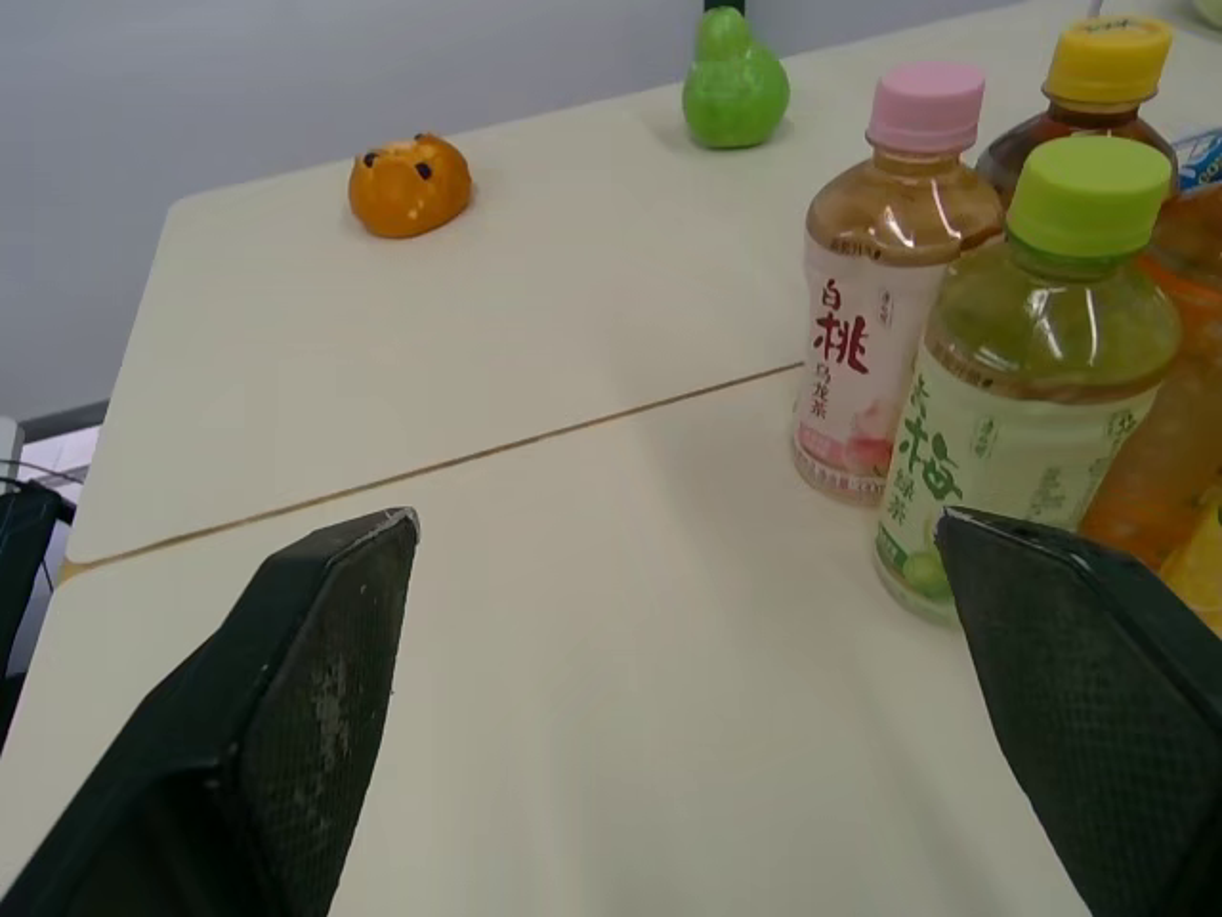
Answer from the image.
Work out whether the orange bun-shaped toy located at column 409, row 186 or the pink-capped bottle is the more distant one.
The orange bun-shaped toy.

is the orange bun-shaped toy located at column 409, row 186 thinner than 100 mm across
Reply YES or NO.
YES.

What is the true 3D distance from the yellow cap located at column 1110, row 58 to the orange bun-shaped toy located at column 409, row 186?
~393 mm.

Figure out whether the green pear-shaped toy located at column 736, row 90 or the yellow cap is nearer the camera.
The yellow cap.

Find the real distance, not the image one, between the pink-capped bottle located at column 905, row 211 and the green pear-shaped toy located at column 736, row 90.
~338 mm.

